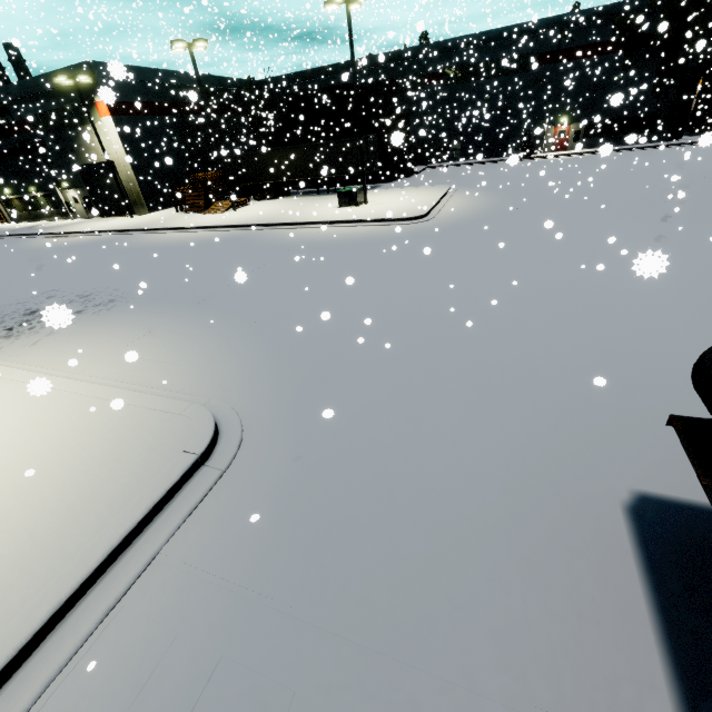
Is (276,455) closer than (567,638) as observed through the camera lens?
No

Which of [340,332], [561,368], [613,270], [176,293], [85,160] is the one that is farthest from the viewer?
[85,160]

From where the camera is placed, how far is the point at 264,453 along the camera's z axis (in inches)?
227

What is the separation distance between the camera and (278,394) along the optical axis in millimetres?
7094

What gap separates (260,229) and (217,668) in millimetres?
21395

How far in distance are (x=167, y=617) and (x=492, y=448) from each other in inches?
179

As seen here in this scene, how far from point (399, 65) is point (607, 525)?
4733 cm

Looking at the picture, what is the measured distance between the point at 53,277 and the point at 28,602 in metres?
18.6

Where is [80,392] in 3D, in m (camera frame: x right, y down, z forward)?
(-5.76, 0.76, 7.45)

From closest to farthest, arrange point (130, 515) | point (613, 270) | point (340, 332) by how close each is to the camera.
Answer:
point (130, 515) → point (340, 332) → point (613, 270)

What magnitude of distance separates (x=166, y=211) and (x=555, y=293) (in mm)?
33627

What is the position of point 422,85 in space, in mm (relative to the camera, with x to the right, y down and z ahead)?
(7130, -29177, 38344)

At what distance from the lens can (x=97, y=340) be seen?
33.8 feet

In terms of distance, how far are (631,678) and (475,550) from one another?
152cm

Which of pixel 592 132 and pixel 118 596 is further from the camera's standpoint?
pixel 592 132

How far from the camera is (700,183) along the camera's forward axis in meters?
18.7

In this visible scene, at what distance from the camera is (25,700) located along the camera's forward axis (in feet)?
10.9

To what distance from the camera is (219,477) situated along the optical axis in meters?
5.40

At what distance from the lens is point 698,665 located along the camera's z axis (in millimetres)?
3051

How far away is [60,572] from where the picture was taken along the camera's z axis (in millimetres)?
4113

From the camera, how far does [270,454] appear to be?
5.73 metres

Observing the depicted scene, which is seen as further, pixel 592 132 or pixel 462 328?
pixel 592 132

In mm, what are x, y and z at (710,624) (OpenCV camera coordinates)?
(3260, 2472, 3275)
